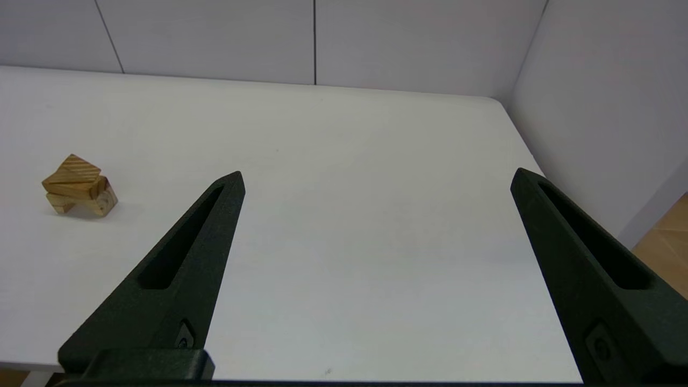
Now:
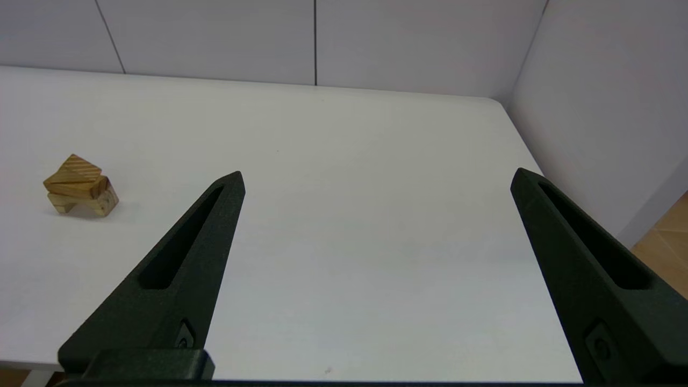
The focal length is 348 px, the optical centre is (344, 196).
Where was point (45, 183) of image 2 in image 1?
[44, 183]
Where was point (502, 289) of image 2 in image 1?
[502, 290]
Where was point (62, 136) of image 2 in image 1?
[60, 136]
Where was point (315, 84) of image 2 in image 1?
[314, 83]
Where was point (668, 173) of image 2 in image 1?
[669, 173]
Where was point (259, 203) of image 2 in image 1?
[259, 204]
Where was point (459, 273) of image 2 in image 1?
[459, 274]
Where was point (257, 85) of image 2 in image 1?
[256, 85]
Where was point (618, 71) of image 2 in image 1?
[619, 71]
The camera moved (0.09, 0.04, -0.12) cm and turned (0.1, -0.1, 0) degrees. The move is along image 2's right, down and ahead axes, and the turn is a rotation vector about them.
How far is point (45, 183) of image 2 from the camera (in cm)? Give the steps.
Match in image 1: (44, 183)
Lens distortion: small
Without the rotation = (44, 183) rotated by (-0.1, 0.1, 0) degrees = (45, 184)
Disparity in y = 184 − 183 = 1 px, too small to triangulate
Depth by eye ≈ 38.6 cm
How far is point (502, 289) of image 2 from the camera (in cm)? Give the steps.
Match in image 1: (502, 290)
Lens distortion: small
Without the rotation = (502, 290) rotated by (-0.1, 0.1, 0) degrees = (503, 291)
Disparity in y = 291 − 289 = 2 px, too small to triangulate
Depth by eye ≈ 36.1 cm
